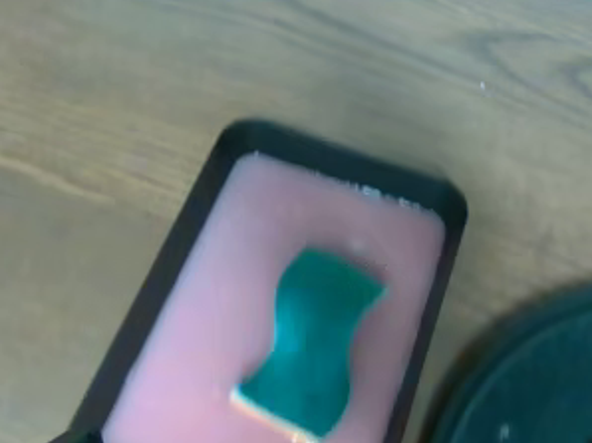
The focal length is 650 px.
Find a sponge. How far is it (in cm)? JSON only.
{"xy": [295, 394], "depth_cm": 40.0}
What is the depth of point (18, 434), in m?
0.408
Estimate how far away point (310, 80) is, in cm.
54.2
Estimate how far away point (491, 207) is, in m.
0.502
